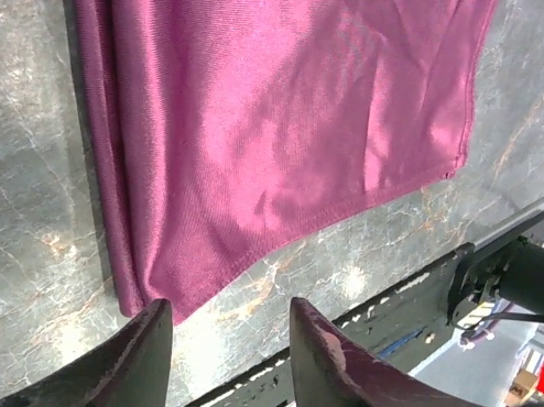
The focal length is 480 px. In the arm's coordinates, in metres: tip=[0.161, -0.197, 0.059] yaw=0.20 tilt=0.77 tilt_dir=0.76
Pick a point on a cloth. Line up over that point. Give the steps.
Cloth: pixel (280, 90)
Spot straight below the gripper: (155, 253)
Error right in the picture ≈ 0.066 m
Error up in the picture ≈ 0.050 m
Picture right, in the arm's axes = (cos(yaw), sin(yaw)) = (cos(0.20), sin(0.20)) = (0.980, 0.199)
Picture up, in the arm's axes = (-sin(yaw), cos(yaw)) = (-0.199, 0.980)
Move = error right × picture right + error up × picture up = 0.066 × (0.980, 0.199) + 0.050 × (-0.199, 0.980) = (0.055, 0.062) m
Target = tip + move = (0.161, -0.197) + (0.055, 0.062) = (0.216, -0.135) m
Length of the move = √(0.055² + 0.062²) = 0.083 m
Lined up already (within 0.02 m)? 0.083 ≥ 0.02, so no
